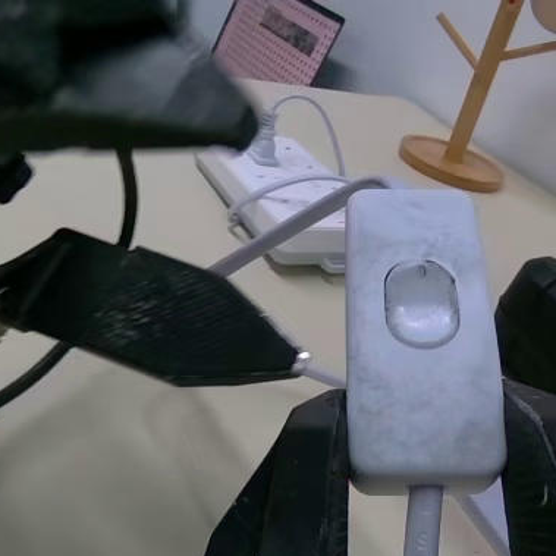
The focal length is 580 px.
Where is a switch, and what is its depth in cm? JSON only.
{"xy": [421, 329], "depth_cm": 9.3}
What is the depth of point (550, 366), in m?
0.326
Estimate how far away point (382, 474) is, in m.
0.085
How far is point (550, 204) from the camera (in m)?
0.708
